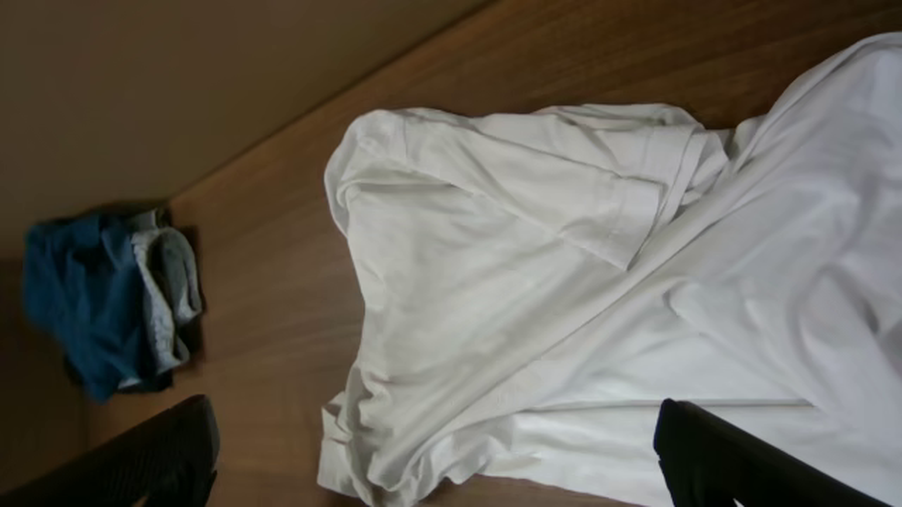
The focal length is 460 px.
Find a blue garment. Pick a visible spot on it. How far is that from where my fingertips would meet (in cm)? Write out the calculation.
Where the fingertips would meet: pixel (445, 419), depth ≈ 9.5 cm
Blue garment: pixel (82, 286), depth ≈ 60.9 cm
Forward = object depth − fingertip depth = 60.9 − 9.5 = 51.4 cm
Right of the fingertips ≈ -49.0 cm
Down from the fingertips ≈ 1.2 cm
Total distance = √(forward² + right² + down²) = √(51.4² + (-49.0)² + 1.2²) = 71.0 cm
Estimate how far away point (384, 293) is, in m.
0.39
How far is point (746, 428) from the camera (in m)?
0.26
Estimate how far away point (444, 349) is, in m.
0.36
